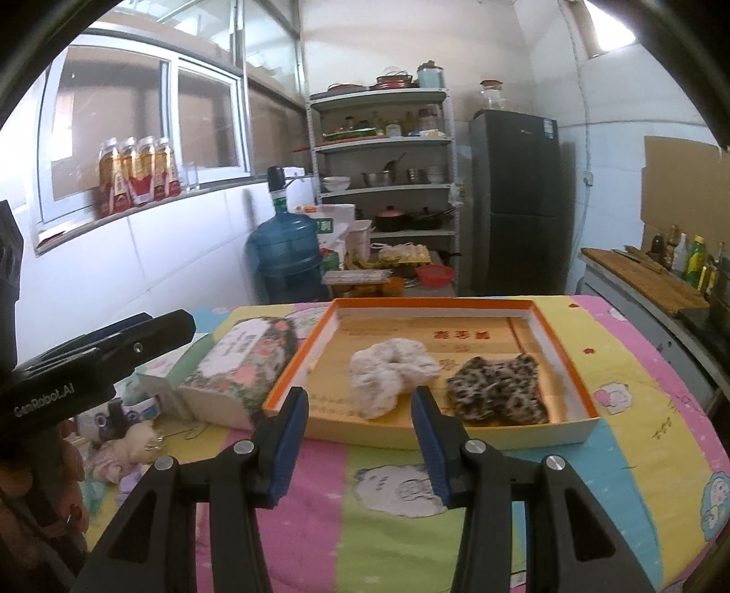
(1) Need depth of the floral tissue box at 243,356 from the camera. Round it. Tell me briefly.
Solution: Depth: 27 cm.
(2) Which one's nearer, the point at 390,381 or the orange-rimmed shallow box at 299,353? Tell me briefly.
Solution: It looks like the point at 390,381 is nearer.
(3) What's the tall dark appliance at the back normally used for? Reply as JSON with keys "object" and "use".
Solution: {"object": "refrigerator", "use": "keeping food and drinks cold"}
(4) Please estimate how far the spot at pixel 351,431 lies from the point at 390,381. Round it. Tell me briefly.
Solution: ~6 cm
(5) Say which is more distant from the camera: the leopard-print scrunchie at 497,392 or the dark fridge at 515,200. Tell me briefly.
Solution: Looks like the dark fridge.
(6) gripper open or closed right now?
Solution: Open, fingers apart
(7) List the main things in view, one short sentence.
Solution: There's a shallow box holding a white scrunchie and a leopard-print one, a floral box, a striped tablecloth, a big blue water jug, metal shelves and a dark fridge.
